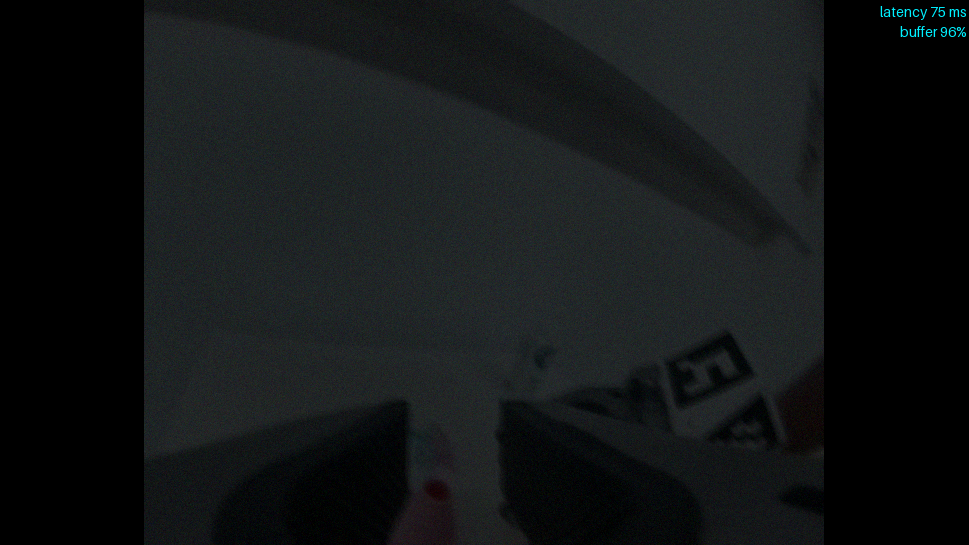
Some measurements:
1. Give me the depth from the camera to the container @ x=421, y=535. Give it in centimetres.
24.0
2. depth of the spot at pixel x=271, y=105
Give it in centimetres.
49.3
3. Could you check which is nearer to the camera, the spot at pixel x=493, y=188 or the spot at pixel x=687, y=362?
spot at pixel x=687, y=362
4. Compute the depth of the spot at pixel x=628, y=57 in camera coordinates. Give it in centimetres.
60.5
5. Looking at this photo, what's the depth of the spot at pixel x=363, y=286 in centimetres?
68.4
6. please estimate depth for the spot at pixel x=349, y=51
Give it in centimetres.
51.9
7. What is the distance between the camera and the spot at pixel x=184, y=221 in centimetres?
48.5
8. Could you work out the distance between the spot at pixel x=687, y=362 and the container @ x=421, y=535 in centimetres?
25.1
